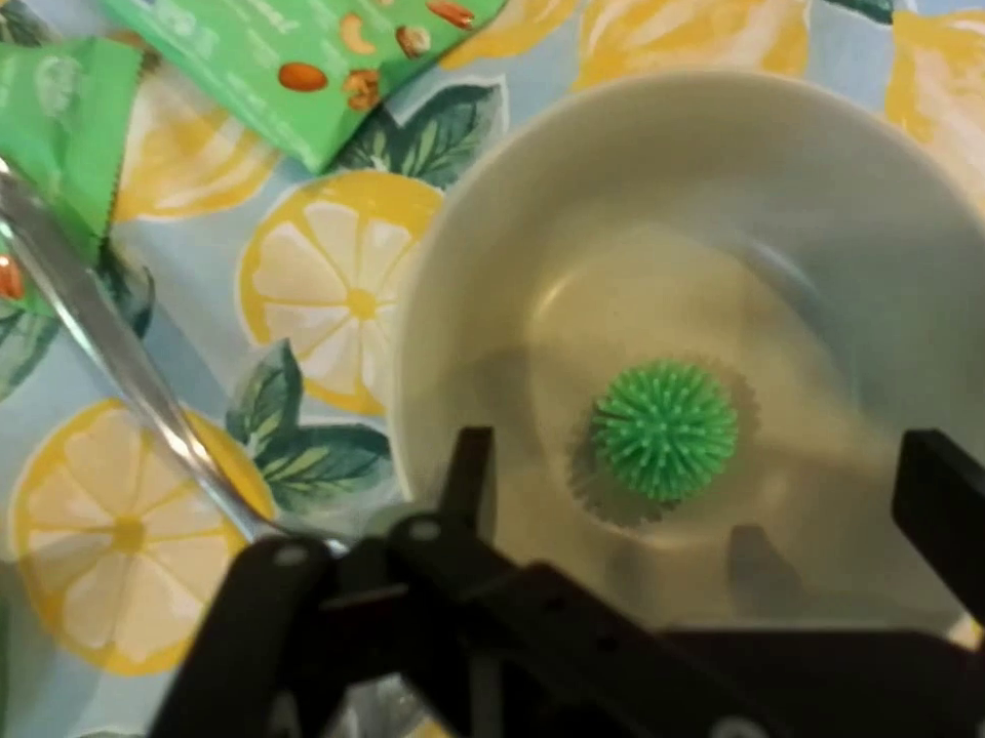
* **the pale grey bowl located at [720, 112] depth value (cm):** 18.4
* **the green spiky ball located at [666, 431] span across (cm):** 3.8
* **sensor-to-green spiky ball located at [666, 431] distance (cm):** 19.8
